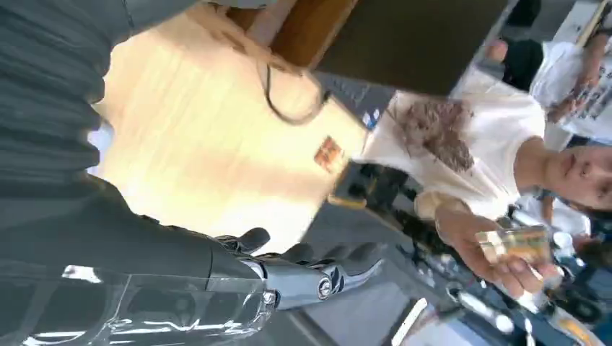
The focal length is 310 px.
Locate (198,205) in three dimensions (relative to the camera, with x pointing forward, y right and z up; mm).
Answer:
(430, -149, -41)

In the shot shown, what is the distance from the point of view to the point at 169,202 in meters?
0.393

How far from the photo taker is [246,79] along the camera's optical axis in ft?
1.285

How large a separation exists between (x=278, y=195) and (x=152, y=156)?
0.246 meters

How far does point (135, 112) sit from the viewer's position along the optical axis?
0.319 metres

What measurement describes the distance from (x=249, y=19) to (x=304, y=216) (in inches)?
18.20

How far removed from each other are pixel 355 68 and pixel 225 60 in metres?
0.153

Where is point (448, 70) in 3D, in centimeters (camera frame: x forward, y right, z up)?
(26.6, 12.2, 9.0)

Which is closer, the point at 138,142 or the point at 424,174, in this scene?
the point at 138,142

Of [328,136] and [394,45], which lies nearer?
[394,45]

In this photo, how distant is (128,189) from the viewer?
1.144 feet

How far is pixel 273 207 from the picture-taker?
560 mm

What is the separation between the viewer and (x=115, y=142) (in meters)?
0.319

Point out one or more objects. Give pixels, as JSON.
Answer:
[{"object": "held card", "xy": [516, 244]}]

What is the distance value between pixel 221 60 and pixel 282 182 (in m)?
0.244

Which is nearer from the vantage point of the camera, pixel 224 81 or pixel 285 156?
pixel 224 81

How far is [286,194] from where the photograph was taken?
57.0cm

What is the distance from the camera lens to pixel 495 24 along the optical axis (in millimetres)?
250
